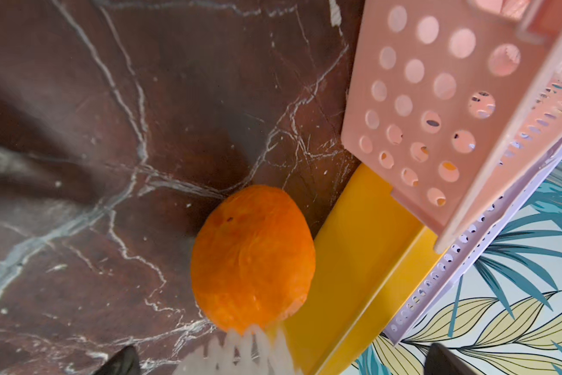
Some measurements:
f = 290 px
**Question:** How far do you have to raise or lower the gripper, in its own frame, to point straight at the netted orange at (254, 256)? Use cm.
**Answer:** 1.5 up

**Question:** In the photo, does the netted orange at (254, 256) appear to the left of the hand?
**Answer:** yes

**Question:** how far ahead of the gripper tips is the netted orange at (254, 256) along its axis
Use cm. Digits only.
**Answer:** 3.0

